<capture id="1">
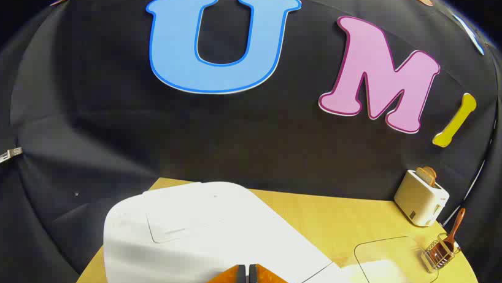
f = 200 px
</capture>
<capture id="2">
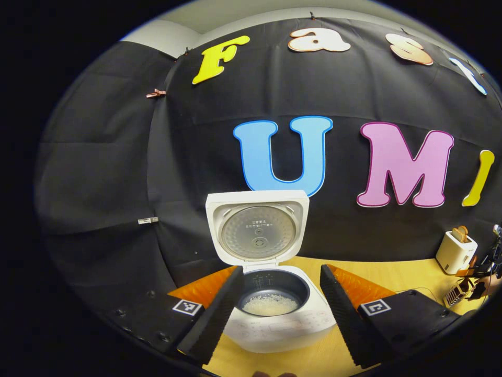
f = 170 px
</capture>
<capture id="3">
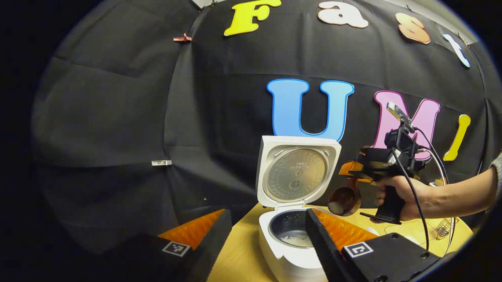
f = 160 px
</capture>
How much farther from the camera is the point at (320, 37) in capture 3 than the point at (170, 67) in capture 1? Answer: 9.1 cm
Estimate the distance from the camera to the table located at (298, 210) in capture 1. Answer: 56.4 cm
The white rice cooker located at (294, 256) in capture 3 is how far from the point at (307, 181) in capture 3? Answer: 26.4 cm
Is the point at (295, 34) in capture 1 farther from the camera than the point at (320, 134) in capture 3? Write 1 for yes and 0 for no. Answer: 0
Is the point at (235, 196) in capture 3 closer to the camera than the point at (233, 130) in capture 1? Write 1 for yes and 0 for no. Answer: 0
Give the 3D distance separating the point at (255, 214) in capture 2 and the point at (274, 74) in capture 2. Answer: 53.1 cm
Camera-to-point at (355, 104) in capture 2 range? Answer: 38.1 cm
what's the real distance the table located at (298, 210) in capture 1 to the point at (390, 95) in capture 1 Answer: 47.8 cm
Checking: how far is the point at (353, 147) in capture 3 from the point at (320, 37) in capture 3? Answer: 53.3 cm
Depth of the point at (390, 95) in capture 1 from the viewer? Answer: 42.3 cm
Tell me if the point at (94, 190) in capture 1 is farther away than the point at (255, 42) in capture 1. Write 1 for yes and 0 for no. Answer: 1
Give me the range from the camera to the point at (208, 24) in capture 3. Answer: 64.6 cm
